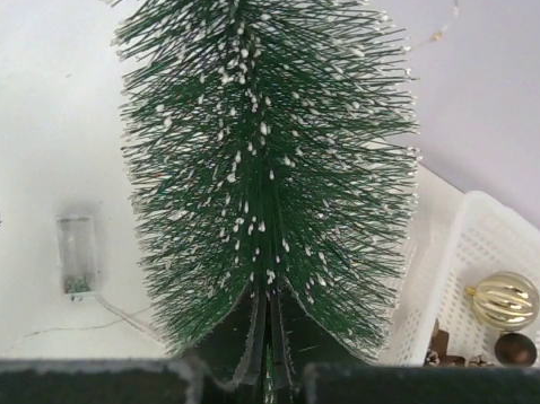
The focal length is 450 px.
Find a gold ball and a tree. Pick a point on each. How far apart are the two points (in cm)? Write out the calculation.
Gold ball: pixel (506, 299), depth ≈ 53.4 cm
Tree: pixel (268, 96), depth ≈ 14.1 cm
Gap across the image ≈ 31.6 cm
Depth gap = 53.4 - 14.1 = 39.3 cm
Total distance = sqrt(gap across the image^2 + depth gap^2) = sqrt(31.6^2 + 39.3^2) = 50.4 cm
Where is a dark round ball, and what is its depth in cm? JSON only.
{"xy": [516, 350], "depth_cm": 54.0}
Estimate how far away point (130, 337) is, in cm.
41.4
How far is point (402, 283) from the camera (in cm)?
56.0
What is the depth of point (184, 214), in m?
0.152
